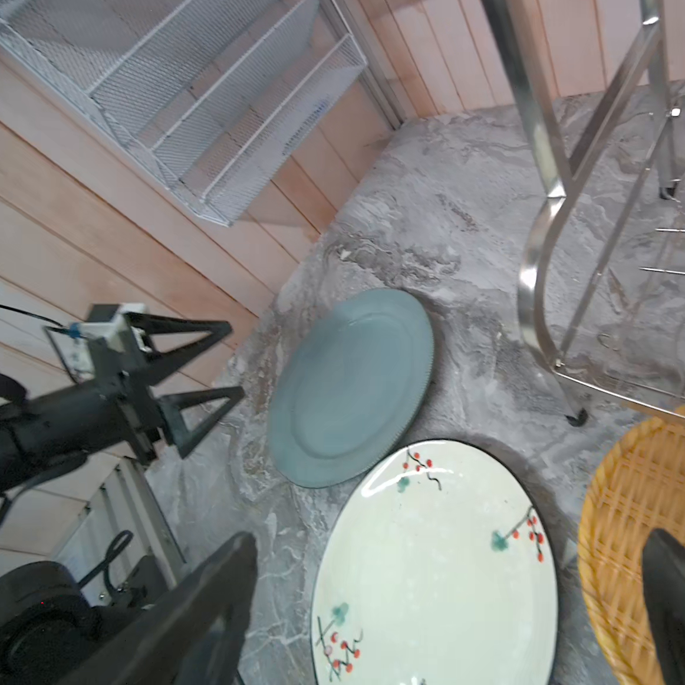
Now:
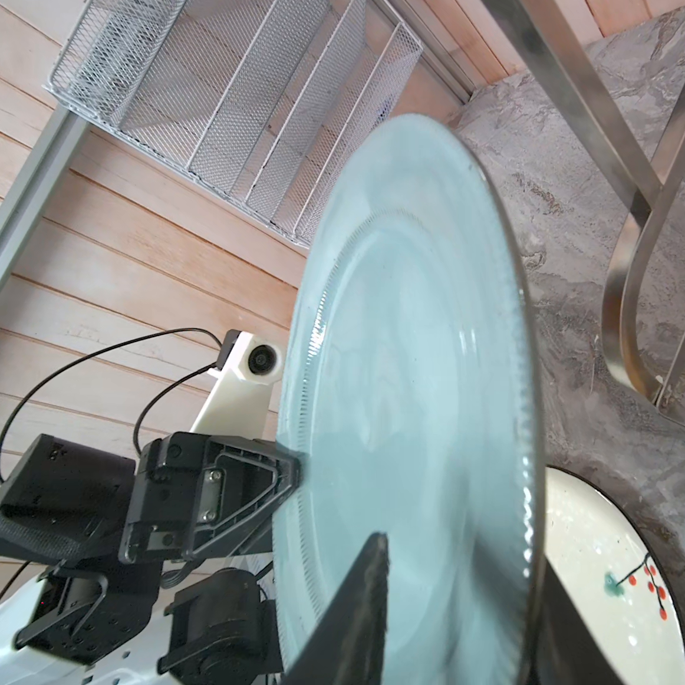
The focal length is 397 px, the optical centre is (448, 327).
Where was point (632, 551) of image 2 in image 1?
[518, 508]
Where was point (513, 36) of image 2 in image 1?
[489, 11]
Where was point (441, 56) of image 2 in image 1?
[379, 81]
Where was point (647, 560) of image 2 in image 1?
[530, 513]
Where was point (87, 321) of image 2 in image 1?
out of view
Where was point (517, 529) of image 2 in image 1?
moved
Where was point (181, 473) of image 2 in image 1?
moved
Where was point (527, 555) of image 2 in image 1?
moved
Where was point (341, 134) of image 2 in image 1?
[271, 115]
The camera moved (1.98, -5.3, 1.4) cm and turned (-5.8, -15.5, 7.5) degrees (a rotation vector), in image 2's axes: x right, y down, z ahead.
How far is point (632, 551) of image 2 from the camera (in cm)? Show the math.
Same point in image 1: (518, 508)
Lens distortion: small, but non-square pixels can throw off triangulation
Estimated depth: about 24.9 cm
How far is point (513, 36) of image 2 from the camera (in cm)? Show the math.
Same point in image 1: (489, 11)
Lens distortion: small, but non-square pixels can throw off triangulation
Estimated depth: about 12.6 cm
